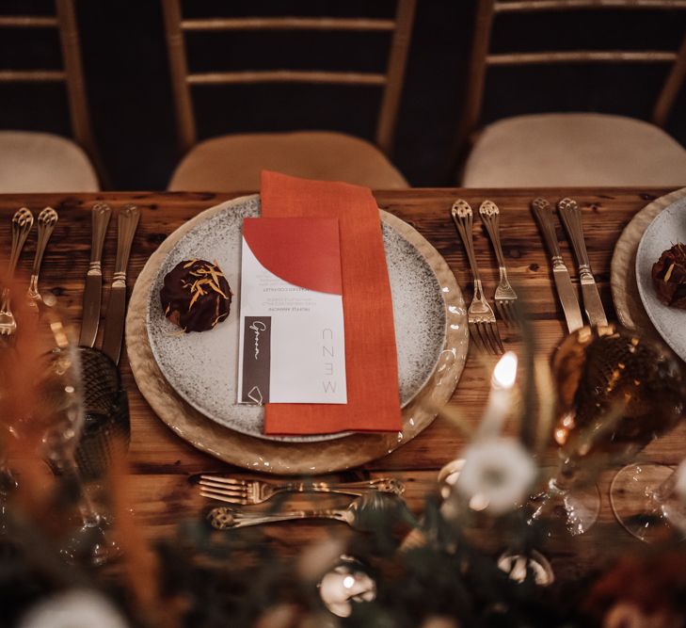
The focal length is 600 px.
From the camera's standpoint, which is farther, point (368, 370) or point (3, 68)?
point (3, 68)

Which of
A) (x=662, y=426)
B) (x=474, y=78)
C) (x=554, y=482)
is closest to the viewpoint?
(x=662, y=426)

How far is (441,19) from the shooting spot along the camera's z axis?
7.51 ft

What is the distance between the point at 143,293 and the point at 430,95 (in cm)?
172

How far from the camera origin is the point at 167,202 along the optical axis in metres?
0.87

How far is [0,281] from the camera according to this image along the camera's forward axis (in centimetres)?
76

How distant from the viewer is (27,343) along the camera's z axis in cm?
71

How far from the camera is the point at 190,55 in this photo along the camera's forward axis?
2.17 m

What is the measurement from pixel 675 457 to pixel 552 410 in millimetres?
185

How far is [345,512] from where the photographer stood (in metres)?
0.62

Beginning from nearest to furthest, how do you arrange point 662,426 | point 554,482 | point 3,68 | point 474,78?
point 662,426 < point 554,482 < point 474,78 < point 3,68

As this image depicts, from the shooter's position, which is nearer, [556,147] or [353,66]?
[556,147]

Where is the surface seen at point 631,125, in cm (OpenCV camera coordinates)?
(68, -44, 141)

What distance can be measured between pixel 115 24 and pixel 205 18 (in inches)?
13.2

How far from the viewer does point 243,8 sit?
7.35ft

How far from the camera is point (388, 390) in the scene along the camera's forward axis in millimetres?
669

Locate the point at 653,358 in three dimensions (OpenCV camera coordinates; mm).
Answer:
(285, 41, 553)

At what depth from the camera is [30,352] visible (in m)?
0.69

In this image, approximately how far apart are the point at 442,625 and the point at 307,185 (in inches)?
25.0

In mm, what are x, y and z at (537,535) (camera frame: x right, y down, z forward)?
(134, 152, 413)

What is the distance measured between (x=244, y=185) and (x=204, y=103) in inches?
38.1

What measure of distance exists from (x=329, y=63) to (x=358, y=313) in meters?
1.71

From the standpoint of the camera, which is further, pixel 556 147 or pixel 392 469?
pixel 556 147
